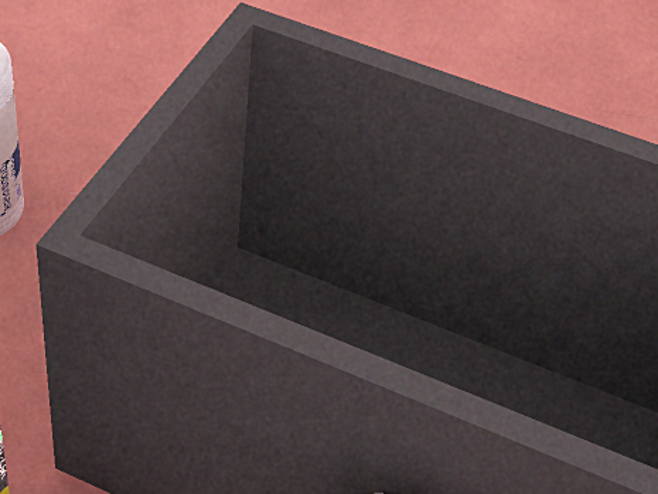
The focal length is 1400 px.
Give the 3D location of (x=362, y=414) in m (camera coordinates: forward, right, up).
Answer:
(0.584, 0.014, -0.069)

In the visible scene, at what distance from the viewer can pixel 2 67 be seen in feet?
2.515

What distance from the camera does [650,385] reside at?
77.5 cm

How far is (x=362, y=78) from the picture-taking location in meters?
0.716

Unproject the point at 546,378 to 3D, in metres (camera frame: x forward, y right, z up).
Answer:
(0.795, 0.122, -0.074)

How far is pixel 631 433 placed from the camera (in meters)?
0.774

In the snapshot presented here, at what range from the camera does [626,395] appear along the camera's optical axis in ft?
2.584

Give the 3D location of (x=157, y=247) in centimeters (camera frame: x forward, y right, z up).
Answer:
(70.9, -8.7, 0.0)

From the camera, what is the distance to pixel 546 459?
0.554 m

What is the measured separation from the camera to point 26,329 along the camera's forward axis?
78.8 cm

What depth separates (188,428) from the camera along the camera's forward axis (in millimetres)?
647

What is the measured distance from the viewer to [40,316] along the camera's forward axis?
795 millimetres
